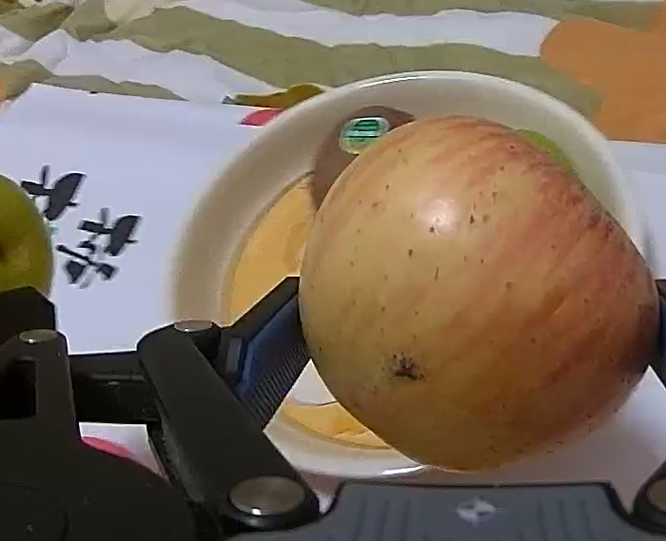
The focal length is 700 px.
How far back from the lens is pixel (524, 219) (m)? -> 0.100 m
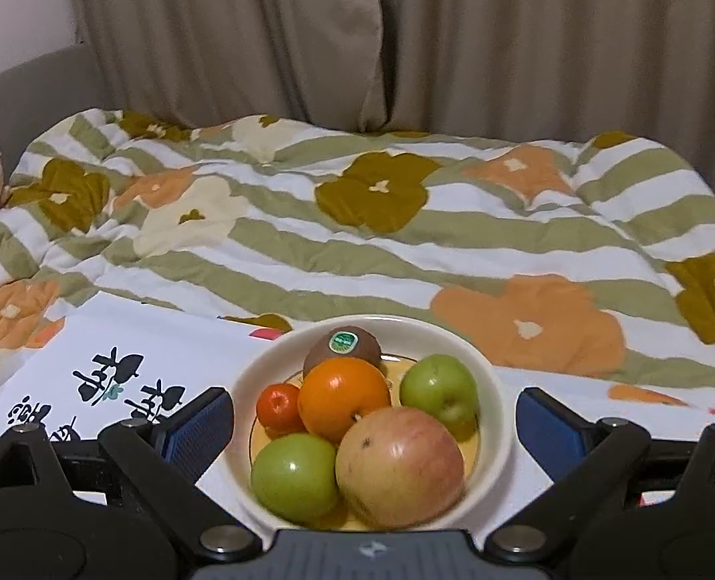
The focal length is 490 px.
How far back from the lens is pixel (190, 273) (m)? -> 0.862 m
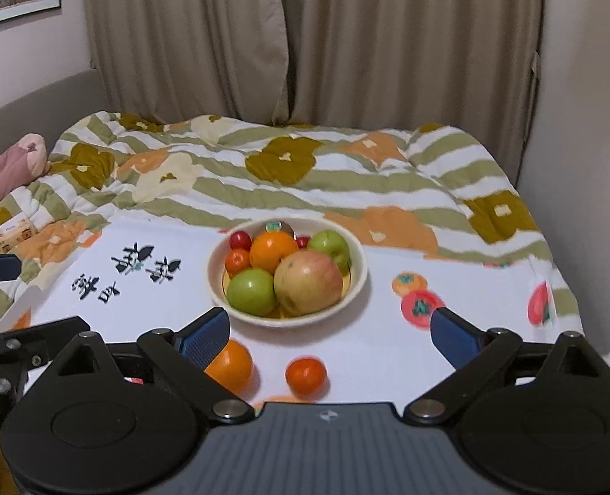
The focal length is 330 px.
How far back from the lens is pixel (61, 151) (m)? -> 1.079 m
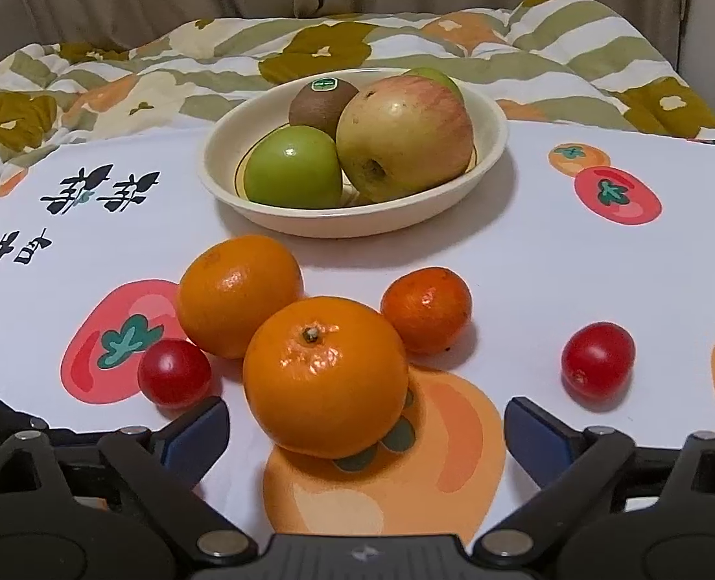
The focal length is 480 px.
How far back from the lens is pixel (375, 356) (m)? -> 0.159 m
